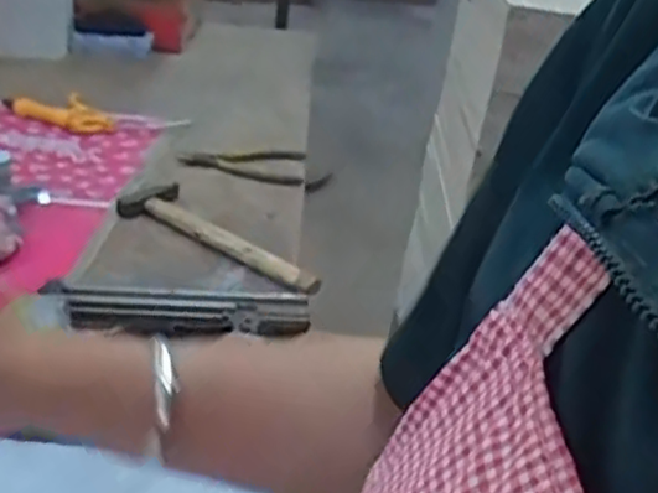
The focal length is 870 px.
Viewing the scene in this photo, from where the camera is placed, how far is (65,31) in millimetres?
1373

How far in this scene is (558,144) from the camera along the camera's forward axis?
26.5 cm

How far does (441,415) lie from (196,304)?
47.0 cm

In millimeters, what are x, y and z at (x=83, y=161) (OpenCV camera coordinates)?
(-284, -98, 992)

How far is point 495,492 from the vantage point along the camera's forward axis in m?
0.199

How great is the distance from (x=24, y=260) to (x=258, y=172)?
31.6 cm

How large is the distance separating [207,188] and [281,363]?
0.547 meters

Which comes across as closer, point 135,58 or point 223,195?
point 223,195

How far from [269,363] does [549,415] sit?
24.8cm

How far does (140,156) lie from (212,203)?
0.152 meters

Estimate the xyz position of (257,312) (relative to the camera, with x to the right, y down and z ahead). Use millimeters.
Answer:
(-57, 52, 680)

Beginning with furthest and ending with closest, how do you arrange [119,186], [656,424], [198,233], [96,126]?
[96,126] > [119,186] > [198,233] > [656,424]

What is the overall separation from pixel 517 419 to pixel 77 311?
0.500 metres

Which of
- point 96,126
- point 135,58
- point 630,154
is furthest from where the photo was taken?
point 135,58

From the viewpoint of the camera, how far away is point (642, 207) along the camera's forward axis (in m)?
0.191

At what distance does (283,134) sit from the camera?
1.111 meters

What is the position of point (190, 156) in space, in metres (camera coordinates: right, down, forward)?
(-0.166, -0.107, 1.028)

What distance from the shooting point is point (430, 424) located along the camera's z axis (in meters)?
0.247

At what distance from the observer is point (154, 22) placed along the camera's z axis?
55.22 inches

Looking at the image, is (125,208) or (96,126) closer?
(125,208)

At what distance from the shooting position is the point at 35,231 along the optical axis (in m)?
0.826

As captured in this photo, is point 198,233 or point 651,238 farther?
point 198,233

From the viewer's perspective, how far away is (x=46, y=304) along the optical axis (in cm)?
60.7
